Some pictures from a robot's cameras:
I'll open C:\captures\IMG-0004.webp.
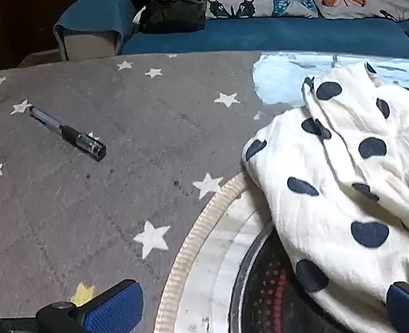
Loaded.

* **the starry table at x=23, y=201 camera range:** 28.8cm.
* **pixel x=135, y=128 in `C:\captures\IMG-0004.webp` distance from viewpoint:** 34.6cm.
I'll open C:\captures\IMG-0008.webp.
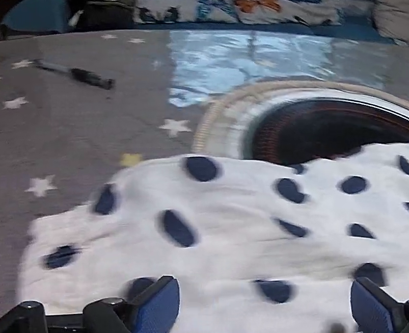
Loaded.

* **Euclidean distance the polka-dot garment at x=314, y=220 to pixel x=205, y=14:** 158.7cm.
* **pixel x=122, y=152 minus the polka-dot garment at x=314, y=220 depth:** 9.6cm.
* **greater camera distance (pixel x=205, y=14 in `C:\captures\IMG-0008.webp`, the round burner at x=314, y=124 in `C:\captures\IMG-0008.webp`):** Pixel x=205, y=14 in `C:\captures\IMG-0008.webp`.
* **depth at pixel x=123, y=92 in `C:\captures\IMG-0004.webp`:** 40.1cm.
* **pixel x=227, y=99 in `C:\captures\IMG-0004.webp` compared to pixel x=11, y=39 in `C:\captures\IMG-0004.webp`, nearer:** Pixel x=227, y=99 in `C:\captures\IMG-0004.webp`.
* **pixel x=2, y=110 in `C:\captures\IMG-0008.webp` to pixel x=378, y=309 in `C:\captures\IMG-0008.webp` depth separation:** 26.7cm.
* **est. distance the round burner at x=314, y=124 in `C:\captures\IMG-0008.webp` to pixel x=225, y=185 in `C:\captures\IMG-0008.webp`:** 18.3cm.
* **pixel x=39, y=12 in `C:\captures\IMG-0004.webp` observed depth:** 217.4cm.
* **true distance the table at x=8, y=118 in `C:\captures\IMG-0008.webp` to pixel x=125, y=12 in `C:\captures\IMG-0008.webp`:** 123.3cm.
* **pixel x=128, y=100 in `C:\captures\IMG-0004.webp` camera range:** 38.8cm.
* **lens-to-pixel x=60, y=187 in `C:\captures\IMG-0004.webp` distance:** 29.4cm.
